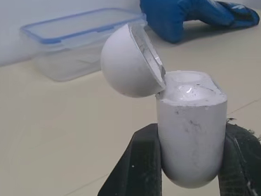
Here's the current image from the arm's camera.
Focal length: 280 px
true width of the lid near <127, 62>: 1.6 centimetres
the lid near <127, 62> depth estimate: 7.3 centimetres
